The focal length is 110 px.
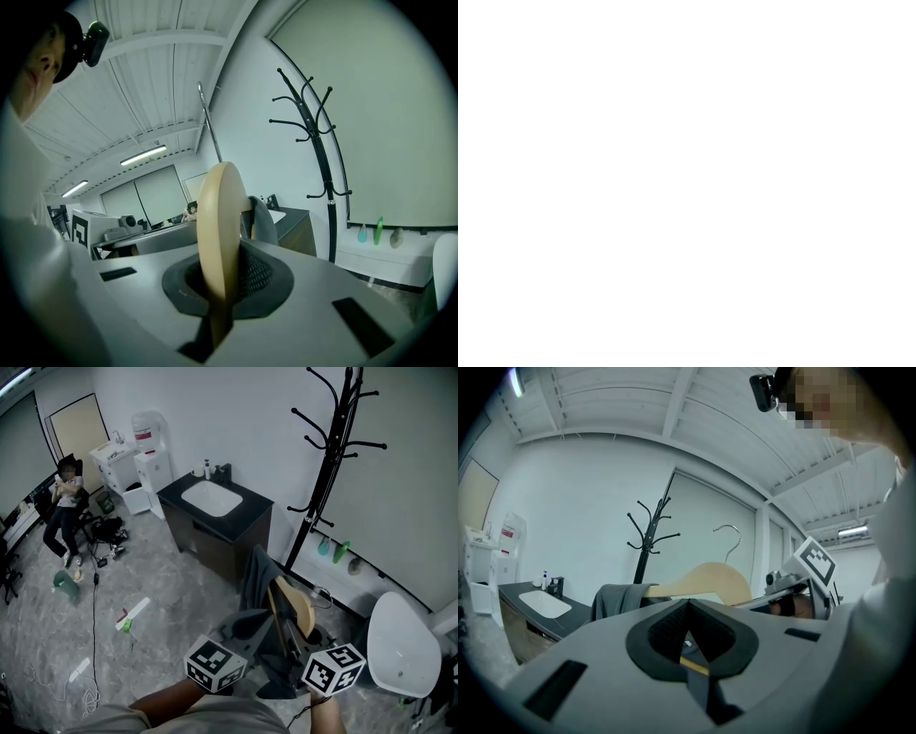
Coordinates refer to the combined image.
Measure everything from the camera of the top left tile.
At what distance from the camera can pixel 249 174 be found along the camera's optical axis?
5.213 feet

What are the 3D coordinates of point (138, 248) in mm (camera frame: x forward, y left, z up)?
(83, 98, -68)

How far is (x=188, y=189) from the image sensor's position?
3.57m

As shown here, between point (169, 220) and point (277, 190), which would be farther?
point (169, 220)

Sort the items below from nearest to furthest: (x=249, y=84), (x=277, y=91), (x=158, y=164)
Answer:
(x=277, y=91) < (x=249, y=84) < (x=158, y=164)

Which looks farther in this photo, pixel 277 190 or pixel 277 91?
pixel 277 190

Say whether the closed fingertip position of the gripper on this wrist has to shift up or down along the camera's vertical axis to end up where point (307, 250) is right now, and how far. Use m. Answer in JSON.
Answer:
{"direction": "down", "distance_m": 0.645}

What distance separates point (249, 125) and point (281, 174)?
69.9 cm

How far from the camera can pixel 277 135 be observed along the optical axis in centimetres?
94.6

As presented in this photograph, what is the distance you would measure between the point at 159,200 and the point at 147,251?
433.5 cm

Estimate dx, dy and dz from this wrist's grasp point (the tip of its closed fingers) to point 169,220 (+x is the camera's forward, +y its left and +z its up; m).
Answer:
(3.532, 2.274, -1.330)

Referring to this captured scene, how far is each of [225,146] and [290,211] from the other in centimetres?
155.8

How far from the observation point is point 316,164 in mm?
720

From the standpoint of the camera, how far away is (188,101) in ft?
5.45

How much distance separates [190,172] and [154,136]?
6.618 ft

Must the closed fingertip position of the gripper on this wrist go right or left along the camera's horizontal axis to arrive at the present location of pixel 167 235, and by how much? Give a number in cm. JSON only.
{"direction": "left", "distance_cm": 5.9}

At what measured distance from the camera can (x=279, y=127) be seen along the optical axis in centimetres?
89.0

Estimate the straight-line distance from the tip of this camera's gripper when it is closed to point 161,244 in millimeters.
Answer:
68

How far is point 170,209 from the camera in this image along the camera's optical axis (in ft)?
12.07

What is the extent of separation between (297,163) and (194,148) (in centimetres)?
365.3

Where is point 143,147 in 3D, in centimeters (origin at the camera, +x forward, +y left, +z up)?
(225.8, 223.6, 92.8)

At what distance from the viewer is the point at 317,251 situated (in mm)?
884

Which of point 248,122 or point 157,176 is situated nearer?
point 248,122

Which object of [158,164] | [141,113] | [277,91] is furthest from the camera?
[158,164]

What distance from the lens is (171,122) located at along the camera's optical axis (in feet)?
6.69

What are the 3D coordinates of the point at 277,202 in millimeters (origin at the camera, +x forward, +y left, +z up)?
(1249, -575, -222)

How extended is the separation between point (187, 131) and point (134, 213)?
3.64m
